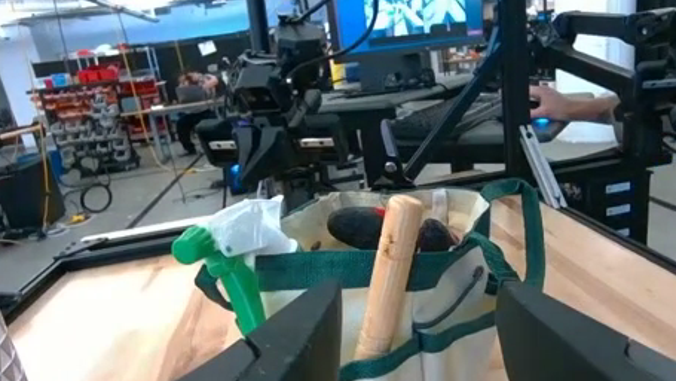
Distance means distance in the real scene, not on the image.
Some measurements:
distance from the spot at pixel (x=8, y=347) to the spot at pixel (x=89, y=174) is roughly 451.0 centimeters
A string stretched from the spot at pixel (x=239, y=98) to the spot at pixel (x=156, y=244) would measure 21.6 centimeters.
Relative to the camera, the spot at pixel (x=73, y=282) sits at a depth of 56.3 centimeters.
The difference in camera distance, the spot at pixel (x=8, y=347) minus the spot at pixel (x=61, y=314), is -12.5 centimeters.
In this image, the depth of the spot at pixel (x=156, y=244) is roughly 61.6 centimeters.
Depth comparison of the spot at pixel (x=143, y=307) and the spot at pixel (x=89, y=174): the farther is the spot at pixel (x=89, y=174).
